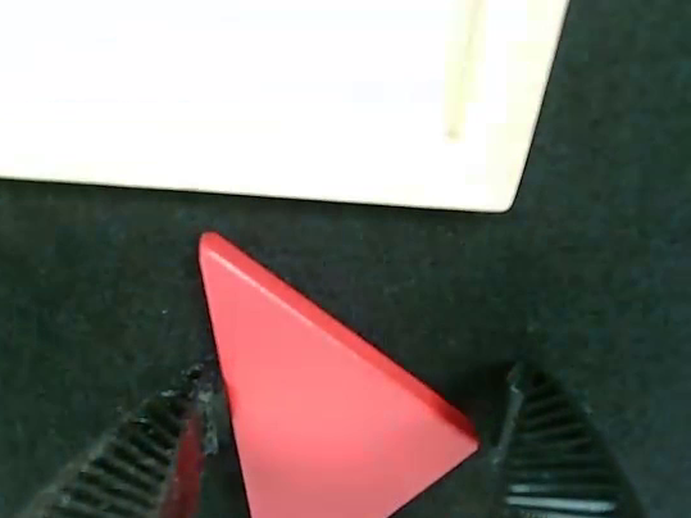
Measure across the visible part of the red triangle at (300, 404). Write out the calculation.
Actual size: about 4.1 cm
Edges: (230, 419), (421, 381)
Size in pixels = sqrt((421 - 230)^2 + (419 - 381)^2) = 195 px
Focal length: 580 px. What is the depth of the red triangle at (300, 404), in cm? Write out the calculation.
Depth = focal length * actual size / size in pixels = 580 * 4.1 / 195 = 12.2 cm
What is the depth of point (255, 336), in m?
0.112
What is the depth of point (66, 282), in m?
0.115
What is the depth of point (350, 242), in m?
0.110
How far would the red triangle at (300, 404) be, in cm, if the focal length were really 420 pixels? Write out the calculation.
Depth = focal length * actual size / size in pixels = 420 * 4.1 / 195 = 8.8 cm
